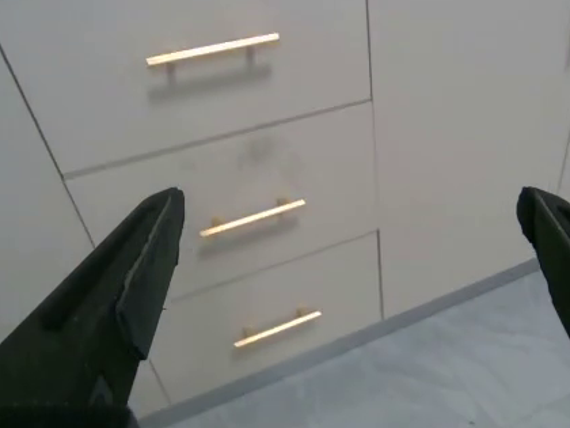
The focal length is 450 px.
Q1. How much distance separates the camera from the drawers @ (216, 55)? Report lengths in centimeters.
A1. 51.2 cm.

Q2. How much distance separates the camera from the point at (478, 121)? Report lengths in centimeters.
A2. 70.0 cm.

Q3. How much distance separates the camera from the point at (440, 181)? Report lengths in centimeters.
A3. 74.2 cm.

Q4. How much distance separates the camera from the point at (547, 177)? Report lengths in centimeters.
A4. 81.9 cm.

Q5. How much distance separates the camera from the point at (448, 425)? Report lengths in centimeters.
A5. 70.0 cm.

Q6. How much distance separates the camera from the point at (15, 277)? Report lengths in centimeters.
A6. 56.9 cm.

